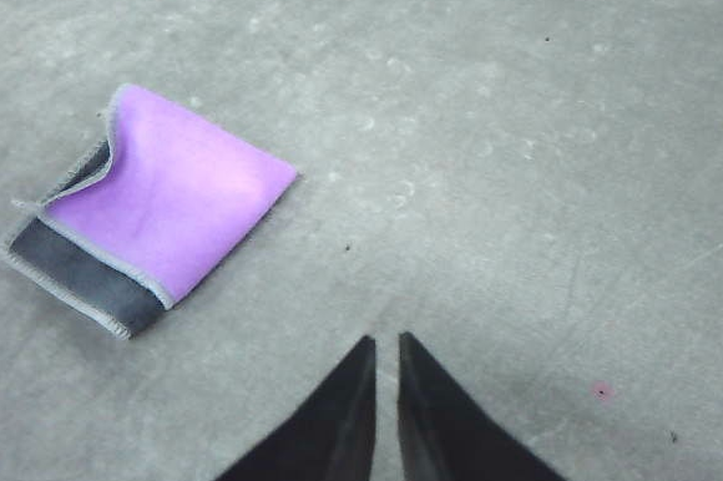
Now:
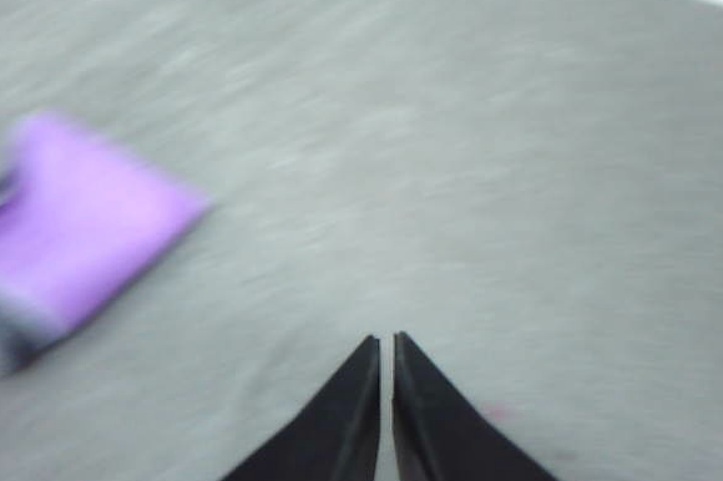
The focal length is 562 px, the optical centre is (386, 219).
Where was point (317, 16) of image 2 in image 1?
out of view
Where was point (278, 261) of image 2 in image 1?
[371, 229]
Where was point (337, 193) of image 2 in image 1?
[426, 158]
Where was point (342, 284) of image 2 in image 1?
[436, 255]
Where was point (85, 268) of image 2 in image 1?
[188, 237]
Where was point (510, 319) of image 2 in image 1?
[614, 293]
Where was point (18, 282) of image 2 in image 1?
[126, 251]
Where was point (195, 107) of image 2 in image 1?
[278, 69]
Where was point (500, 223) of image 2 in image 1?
[600, 189]
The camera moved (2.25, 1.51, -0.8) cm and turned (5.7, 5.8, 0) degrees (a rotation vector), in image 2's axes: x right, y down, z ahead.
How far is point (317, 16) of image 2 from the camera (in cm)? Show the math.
In image 1: out of view, so can't triangulate
Estimated depth ≈ 54.4 cm
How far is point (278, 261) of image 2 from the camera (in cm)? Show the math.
In image 1: (371, 229)
Lens distortion: small
With the camera's turn undone = (371, 229) rotated by (-5.7, -5.8, 0) degrees = (313, 286)
Shift in x = 313 - 278 = 35 px
Pixels from centre = 313 - 386 = -73 px
Depth = (focal length × move right - pixels from centre × move ahead) / shift = (562 × 2.25 - (-73) × (-0.8)) / 35 = (1264.5 - 58.4) / 35 = 1206.1 / 35 = 34.5 cm
